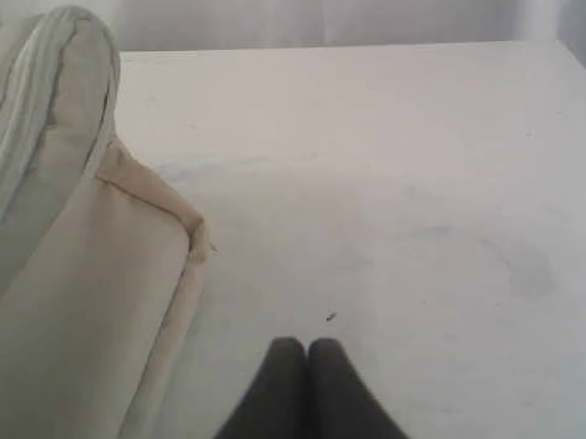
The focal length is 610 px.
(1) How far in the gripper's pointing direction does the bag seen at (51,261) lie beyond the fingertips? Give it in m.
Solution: Roughly 0.199 metres.
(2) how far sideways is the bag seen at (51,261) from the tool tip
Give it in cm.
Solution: 12.8 centimetres left.
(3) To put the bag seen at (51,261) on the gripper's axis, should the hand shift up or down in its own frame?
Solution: Down.
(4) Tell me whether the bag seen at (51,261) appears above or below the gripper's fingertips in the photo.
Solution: Above.
